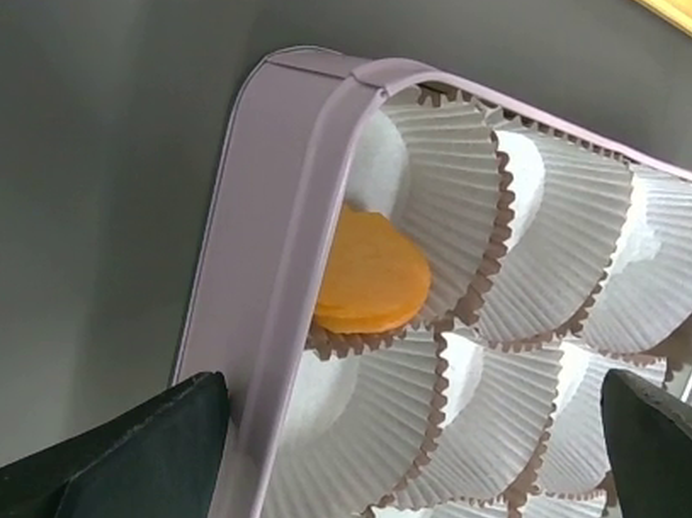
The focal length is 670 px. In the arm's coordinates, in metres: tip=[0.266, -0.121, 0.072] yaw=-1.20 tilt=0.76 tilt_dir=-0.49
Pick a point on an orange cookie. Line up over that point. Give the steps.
Orange cookie: pixel (374, 284)
Where the gripper would land: (371, 358)
Gap right in the picture ≈ 0.004 m
Gap up in the picture ≈ 0.018 m
Picture right, in the arm's axes = (cos(yaw), sin(yaw)) = (cos(-1.20), sin(-1.20)) = (0.362, -0.932)
Picture up, in the arm's axes = (-sin(yaw), cos(yaw)) = (0.932, 0.362)
Move = gap right × picture right + gap up × picture up = 0.004 × (0.362, -0.932) + 0.018 × (0.932, 0.362) = (0.018, 0.003) m
Target = tip + move = (0.266, -0.121) + (0.018, 0.003) = (0.284, -0.118) m
Distance to move = √(0.018² + 0.003²) = 0.018 m
Lined up to begin with (within 0.02 m)? 0.018 < 0.02, so yes
